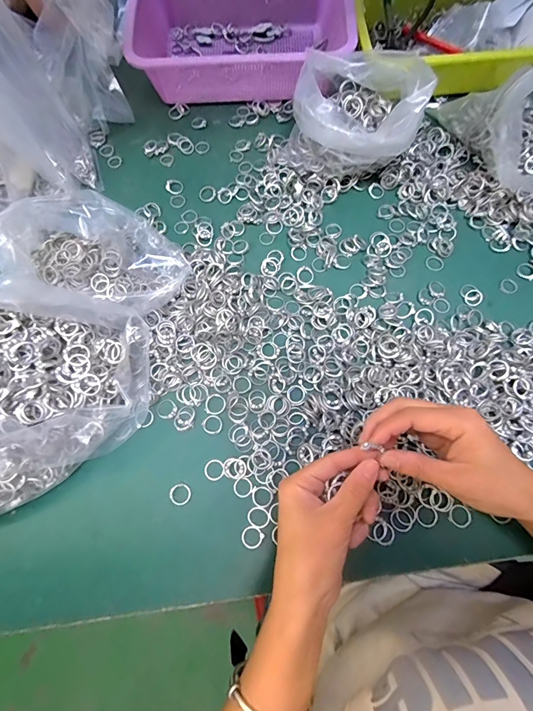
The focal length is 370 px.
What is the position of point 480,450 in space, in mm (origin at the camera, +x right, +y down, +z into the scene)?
(145, 65, 248)

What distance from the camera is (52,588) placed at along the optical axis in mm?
348

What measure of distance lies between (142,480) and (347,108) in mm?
495

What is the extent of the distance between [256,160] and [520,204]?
0.343 meters

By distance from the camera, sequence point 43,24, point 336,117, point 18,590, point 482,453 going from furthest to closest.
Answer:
point 43,24 → point 336,117 → point 18,590 → point 482,453

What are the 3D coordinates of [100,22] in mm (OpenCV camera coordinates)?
(-208, -418, 459)

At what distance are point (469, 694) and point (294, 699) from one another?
11.1cm

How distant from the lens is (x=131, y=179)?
50.6cm

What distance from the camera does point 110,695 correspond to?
2.963 feet

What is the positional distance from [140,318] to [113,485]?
177mm

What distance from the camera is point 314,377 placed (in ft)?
1.320

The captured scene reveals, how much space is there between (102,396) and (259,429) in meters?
0.159

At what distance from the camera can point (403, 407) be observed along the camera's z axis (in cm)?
27.8

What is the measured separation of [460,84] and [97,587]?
77.0cm

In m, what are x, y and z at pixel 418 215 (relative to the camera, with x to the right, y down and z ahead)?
(0.195, -0.179, 0.468)

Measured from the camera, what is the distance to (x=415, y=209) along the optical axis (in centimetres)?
47.0

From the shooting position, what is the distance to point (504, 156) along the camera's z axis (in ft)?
1.391

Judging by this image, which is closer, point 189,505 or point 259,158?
point 189,505

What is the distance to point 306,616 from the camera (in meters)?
0.234

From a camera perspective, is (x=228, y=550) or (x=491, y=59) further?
(x=491, y=59)

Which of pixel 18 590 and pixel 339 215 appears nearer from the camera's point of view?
pixel 18 590

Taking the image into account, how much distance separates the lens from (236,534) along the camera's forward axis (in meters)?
0.355

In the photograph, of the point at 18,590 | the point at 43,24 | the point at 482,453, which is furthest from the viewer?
the point at 43,24
